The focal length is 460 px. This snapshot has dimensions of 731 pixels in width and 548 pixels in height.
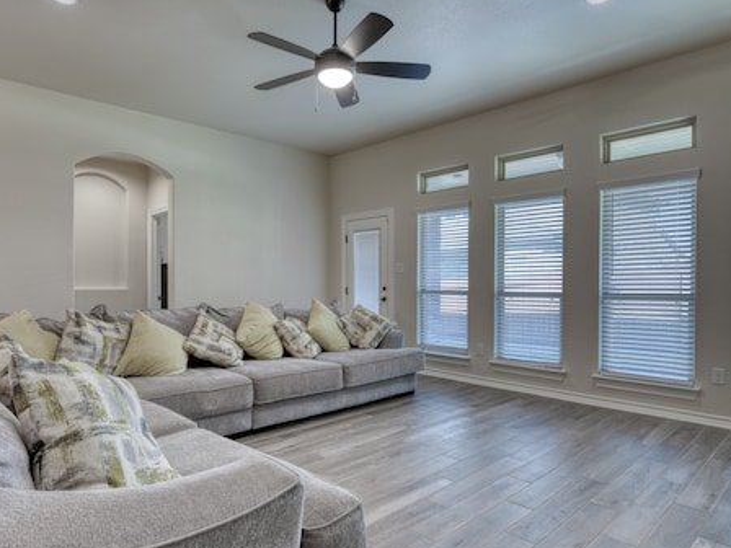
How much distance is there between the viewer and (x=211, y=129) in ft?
18.7

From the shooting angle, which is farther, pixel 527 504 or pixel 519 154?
pixel 519 154

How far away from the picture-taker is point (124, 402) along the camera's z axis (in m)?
1.47

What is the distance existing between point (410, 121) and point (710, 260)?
331cm

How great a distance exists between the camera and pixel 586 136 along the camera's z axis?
14.7 feet

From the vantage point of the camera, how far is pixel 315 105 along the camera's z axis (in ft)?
16.1

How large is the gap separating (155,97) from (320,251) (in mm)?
3063

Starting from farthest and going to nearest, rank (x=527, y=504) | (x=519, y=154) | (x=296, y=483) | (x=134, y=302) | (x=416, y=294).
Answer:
(x=134, y=302)
(x=416, y=294)
(x=519, y=154)
(x=527, y=504)
(x=296, y=483)

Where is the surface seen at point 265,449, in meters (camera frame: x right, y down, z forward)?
(-0.67, 1.17, 3.06)

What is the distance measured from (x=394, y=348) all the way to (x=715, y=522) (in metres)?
2.89

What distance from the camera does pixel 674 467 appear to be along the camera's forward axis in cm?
289

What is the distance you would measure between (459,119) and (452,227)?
1248mm

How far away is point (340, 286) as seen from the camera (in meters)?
6.89

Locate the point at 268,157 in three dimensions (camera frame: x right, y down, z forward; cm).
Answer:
(-133, -159, 632)

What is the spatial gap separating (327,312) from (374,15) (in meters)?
2.71

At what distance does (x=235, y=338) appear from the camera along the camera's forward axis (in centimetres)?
386

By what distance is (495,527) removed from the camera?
215 centimetres

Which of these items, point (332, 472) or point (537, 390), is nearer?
point (332, 472)

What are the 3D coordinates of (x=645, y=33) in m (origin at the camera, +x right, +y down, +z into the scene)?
(2.12, -1.82, 3.61)

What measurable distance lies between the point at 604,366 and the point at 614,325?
1.27 feet

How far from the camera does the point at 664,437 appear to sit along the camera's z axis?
3439 mm

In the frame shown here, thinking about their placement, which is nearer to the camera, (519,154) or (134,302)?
(519,154)

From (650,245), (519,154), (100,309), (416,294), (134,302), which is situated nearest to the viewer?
(100,309)
